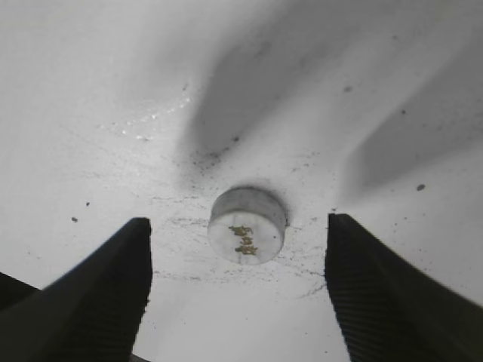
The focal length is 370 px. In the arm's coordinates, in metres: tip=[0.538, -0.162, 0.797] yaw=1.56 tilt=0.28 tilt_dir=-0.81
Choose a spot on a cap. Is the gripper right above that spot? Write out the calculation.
Cap: at (248, 225)
Going straight down, the gripper lands at: (245, 219)
Gap right in the picture ≈ 0.001 m
Gap up in the picture ≈ -0.003 m
Picture right, in the arm's axes = (cos(yaw), sin(yaw)) = (cos(1.56), sin(1.56)) = (0.011, 1.000)
Picture up, in the arm's axes = (-sin(yaw), cos(yaw)) = (-1.000, 0.011)
Move = gap right × picture right + gap up × picture up = 0.001 × (0.011, 1.000) + (-0.003) × (-1.000, 0.011) = (0.003, 0.001) m
New position = tip + move = (0.538, -0.162) + (0.003, 0.001) = (0.541, -0.161) m
Distance to move = √(0.003² + 0.001²) = 0.003 m
Lined up (within 0.02 m)? 0.003 < 0.02, so yes
